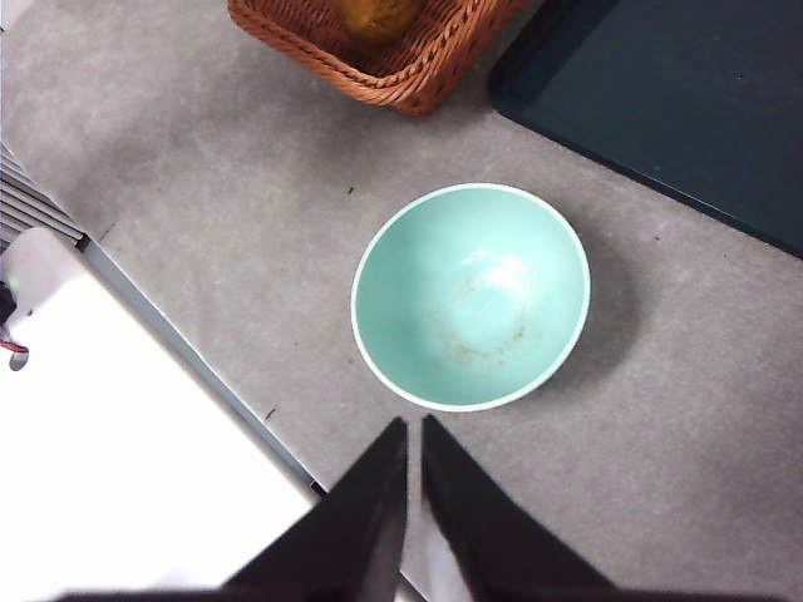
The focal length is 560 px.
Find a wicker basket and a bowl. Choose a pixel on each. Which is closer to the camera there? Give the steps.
Wicker basket: at (383, 57), depth ≈ 40.8 cm
Bowl: at (471, 295), depth ≈ 33.1 cm
Compare the depths: 33.1 < 40.8
Closer to the camera: bowl
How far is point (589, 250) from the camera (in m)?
0.321
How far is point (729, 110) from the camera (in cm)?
31.7
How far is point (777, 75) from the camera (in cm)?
31.5
